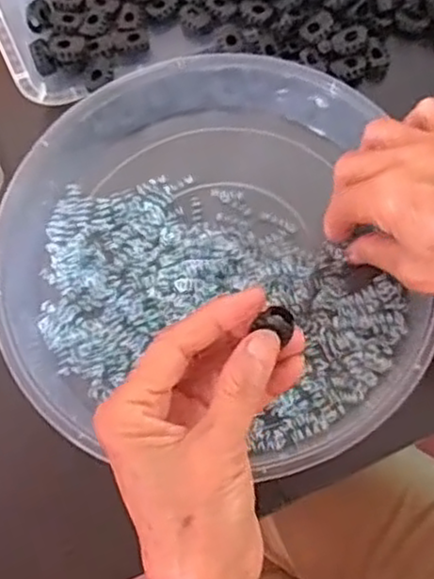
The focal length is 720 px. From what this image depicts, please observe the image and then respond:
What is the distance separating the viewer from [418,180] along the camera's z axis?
1.050 ft

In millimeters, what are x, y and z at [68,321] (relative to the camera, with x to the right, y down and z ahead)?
(-82, 18, 398)

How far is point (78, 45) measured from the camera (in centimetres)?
43.4

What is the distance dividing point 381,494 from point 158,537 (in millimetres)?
283

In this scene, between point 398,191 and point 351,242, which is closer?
point 398,191

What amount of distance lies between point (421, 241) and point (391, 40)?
20.3 centimetres

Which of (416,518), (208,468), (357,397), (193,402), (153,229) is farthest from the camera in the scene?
(416,518)

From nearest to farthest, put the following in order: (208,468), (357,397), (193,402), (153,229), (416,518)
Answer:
(208,468), (193,402), (357,397), (153,229), (416,518)

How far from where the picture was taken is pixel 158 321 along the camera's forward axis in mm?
391

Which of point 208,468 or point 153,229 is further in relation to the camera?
point 153,229

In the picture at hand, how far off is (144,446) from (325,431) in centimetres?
11.8

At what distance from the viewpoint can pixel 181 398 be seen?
1.047 feet

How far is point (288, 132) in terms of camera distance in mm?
442

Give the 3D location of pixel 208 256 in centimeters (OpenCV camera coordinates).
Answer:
(-0.5, -1.8, 39.8)

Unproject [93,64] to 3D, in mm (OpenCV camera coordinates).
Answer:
(-76, -138, 439)

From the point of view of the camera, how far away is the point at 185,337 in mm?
296

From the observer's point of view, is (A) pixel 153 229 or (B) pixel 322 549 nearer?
(A) pixel 153 229

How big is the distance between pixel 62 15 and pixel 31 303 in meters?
0.19

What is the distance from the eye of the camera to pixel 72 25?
0.46m

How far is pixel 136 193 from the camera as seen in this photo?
422 mm

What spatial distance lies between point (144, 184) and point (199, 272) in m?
0.07

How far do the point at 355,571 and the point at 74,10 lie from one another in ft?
1.40

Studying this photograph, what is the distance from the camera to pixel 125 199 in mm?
423
